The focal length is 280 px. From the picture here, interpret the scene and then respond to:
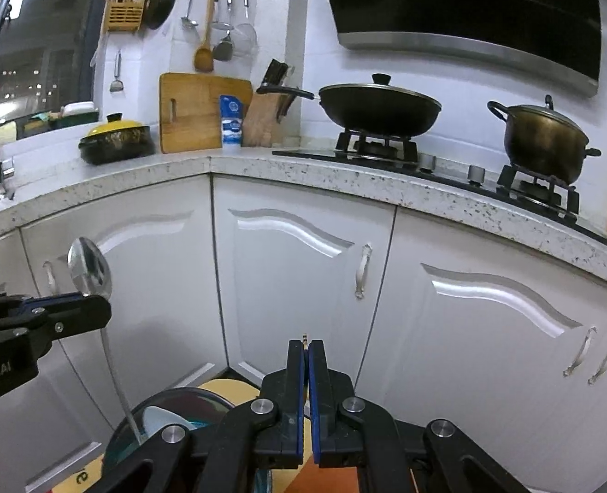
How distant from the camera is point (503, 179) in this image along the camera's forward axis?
556 millimetres

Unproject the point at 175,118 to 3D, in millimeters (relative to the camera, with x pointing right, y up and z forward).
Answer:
(-406, 426, 788)

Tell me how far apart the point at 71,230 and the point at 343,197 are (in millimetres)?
508

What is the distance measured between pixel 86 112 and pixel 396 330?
1.20 meters

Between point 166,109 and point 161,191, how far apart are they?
394mm

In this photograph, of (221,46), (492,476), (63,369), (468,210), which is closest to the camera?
(492,476)

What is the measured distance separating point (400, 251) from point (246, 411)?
428 millimetres

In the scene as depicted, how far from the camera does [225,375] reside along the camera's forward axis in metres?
0.92

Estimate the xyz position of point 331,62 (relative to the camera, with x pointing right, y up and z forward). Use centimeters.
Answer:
(11.3, 73.9, 95.8)

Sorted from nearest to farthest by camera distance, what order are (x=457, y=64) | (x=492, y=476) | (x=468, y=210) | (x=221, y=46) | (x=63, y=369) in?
(x=492, y=476)
(x=468, y=210)
(x=63, y=369)
(x=457, y=64)
(x=221, y=46)

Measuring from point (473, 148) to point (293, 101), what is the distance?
0.69 metres

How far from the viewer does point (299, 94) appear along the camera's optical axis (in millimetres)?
726

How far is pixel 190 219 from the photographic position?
0.65 metres

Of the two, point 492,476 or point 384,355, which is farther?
point 384,355

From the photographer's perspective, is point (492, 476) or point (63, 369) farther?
point (63, 369)

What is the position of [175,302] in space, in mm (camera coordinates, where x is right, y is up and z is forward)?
(-331, -141, 672)

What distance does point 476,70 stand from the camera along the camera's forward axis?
685 mm

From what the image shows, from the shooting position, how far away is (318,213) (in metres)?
0.53

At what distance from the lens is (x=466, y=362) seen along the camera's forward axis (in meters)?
0.43

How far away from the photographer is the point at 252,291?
711 millimetres

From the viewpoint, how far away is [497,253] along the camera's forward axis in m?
0.36

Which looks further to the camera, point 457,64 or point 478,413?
point 457,64

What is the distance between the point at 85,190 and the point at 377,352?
650 mm
